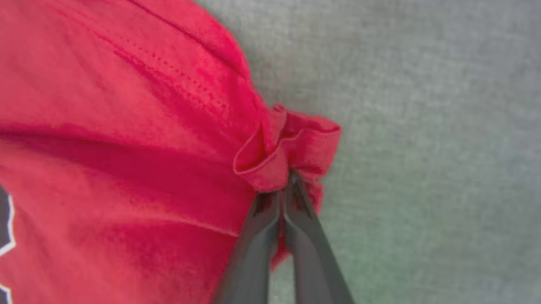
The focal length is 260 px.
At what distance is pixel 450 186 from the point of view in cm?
8.6

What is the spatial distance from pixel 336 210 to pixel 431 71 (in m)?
0.055

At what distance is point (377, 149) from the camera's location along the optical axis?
0.276 feet

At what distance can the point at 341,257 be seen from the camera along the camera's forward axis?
94 millimetres

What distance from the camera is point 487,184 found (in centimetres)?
8.5

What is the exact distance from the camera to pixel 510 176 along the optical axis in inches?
3.33

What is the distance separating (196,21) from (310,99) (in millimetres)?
42

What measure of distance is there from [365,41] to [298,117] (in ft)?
0.099

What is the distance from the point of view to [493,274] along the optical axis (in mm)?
94

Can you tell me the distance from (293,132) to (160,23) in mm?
55

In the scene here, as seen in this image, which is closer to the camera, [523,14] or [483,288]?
[523,14]

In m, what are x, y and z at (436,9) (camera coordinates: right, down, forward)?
(0.050, -0.043, 0.075)

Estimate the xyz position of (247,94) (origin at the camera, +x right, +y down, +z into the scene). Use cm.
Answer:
(-0.7, -1.9, 8.3)

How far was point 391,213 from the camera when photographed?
8.9cm

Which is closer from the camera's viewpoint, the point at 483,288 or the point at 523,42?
the point at 523,42

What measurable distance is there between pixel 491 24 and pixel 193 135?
4.03 inches

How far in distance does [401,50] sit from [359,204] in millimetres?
52

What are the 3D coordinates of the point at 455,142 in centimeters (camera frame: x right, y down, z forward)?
(6.2, -0.3, 8.3)

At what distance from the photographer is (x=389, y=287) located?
3.82 inches

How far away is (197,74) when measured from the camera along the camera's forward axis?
3.38 inches
